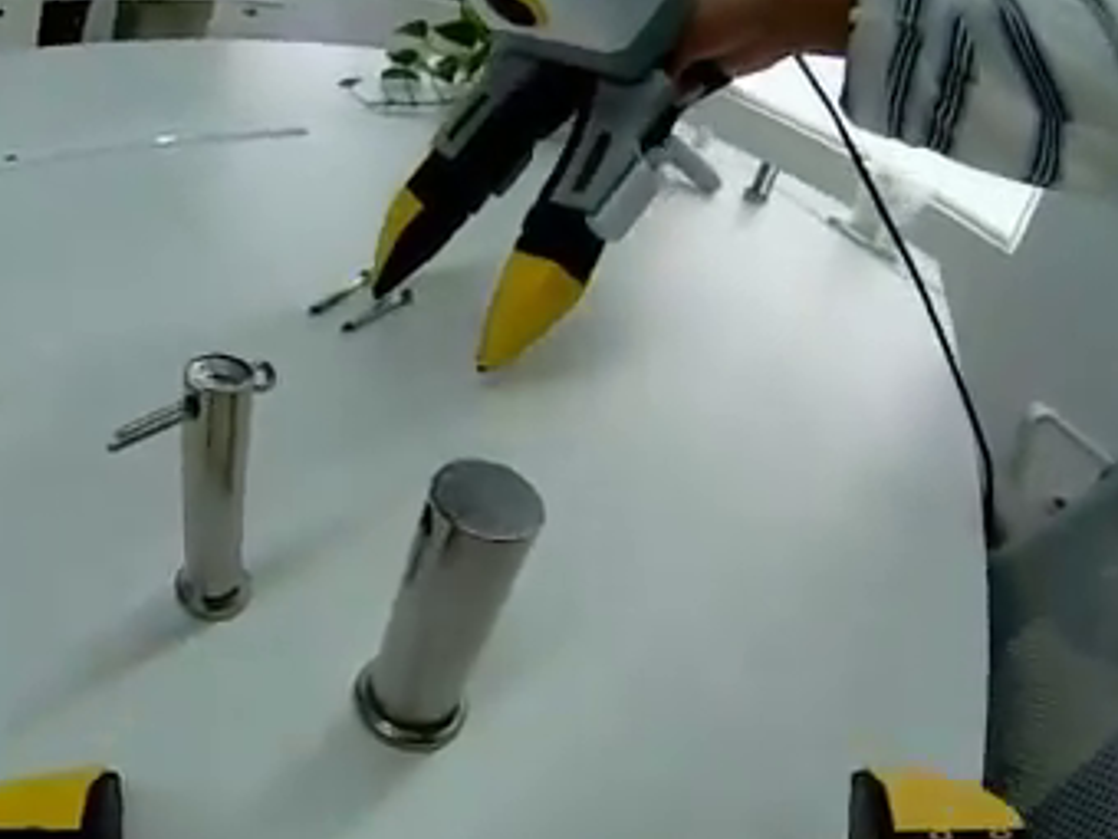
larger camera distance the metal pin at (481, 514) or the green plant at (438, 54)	the green plant
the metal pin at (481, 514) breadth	1.8 centimeters
